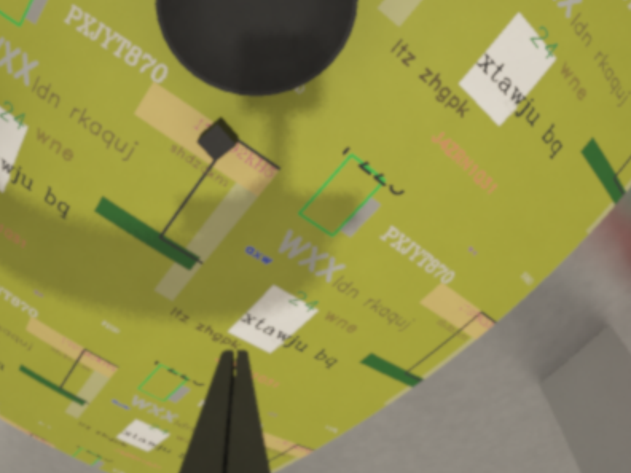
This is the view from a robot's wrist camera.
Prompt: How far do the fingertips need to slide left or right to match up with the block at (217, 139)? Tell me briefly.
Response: Close to 2.4 cm to the left.

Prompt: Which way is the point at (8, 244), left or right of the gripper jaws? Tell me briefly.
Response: left

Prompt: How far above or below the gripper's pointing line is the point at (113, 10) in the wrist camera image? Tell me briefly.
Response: 8.5 cm up in the tool frame.

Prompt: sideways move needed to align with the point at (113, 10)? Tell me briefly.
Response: Best guess: 9.4 cm to the left.

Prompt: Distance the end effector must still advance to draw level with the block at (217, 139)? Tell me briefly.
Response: 19.0 cm from the fingertips.

